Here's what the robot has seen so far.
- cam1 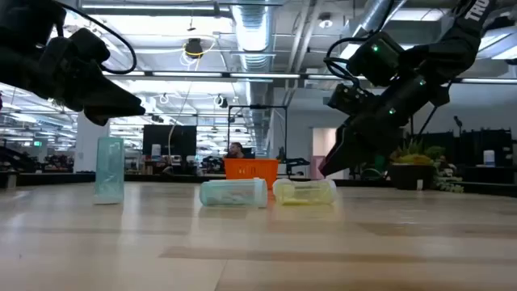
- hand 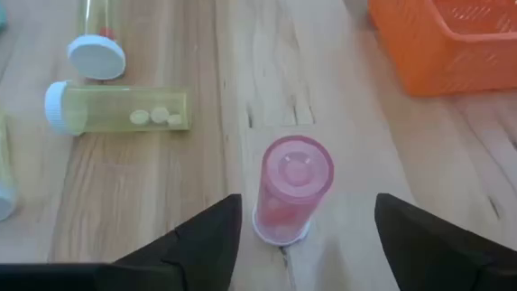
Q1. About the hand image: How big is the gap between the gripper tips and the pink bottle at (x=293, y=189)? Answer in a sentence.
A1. The pink bottle at (x=293, y=189) lies roughly 2.0 cm from the fingertips.

